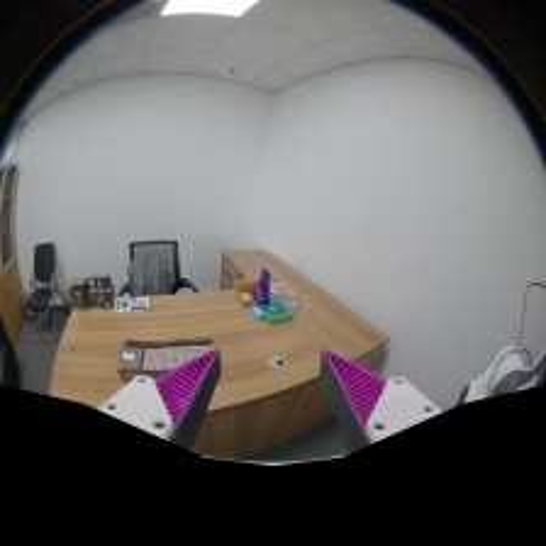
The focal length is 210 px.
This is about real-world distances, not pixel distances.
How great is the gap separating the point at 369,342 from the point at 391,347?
0.761 feet

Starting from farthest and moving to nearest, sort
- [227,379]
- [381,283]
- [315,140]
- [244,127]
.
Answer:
[244,127], [315,140], [381,283], [227,379]

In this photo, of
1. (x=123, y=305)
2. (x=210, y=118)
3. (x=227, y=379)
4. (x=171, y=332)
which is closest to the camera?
(x=227, y=379)

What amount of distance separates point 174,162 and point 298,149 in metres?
1.180

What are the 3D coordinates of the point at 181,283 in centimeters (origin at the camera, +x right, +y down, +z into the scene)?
(-71.4, 9.1, 155.5)

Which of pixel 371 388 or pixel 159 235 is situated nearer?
pixel 371 388

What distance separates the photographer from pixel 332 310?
1.227 meters

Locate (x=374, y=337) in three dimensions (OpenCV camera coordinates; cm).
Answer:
(53.4, 34.6, 100.5)

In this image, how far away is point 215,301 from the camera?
111.4 cm

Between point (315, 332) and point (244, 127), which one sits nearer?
point (315, 332)

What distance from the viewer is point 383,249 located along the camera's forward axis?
1.080m

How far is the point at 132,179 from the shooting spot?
1545mm

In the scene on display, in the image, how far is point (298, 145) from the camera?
63.49 inches

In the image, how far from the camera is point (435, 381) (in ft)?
2.502

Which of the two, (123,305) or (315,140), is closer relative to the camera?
(123,305)

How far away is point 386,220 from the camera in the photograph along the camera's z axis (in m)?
1.042

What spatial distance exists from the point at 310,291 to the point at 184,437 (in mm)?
1396

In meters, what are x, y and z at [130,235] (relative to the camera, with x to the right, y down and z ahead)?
(-1.410, -0.365, 1.737)

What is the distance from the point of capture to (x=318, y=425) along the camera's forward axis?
3.619ft

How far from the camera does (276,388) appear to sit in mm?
643

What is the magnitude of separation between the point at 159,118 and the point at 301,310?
6.975 feet

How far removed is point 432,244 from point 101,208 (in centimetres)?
255.7

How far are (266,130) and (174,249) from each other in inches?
65.36
